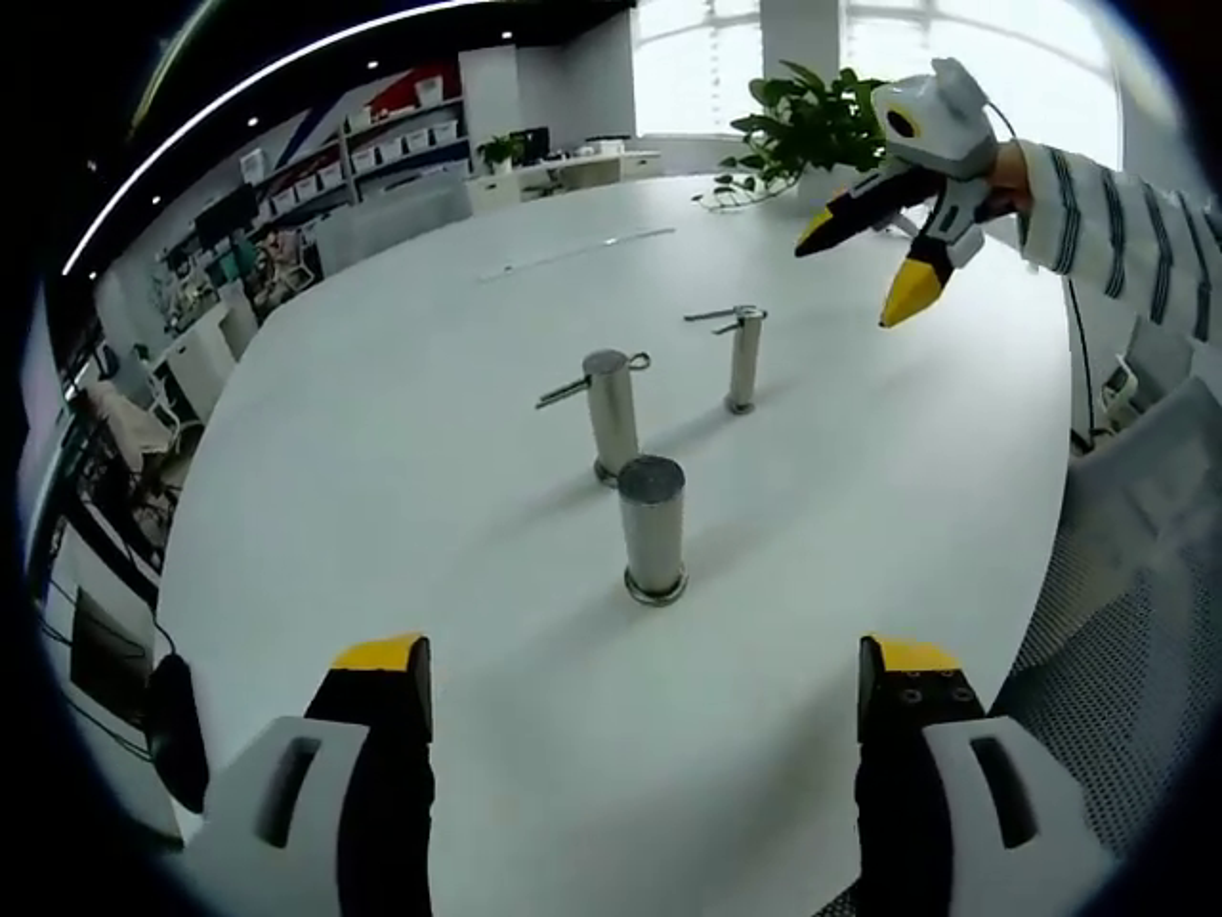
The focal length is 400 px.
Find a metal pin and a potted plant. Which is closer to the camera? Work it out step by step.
Metal pin: at (652, 482), depth ≈ 11.5 cm
Potted plant: at (506, 148), depth ≈ 230.8 cm
Compare the depths: 11.5 < 230.8
Answer: metal pin
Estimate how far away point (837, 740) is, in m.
0.110
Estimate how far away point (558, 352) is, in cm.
29.1
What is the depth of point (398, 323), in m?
0.375
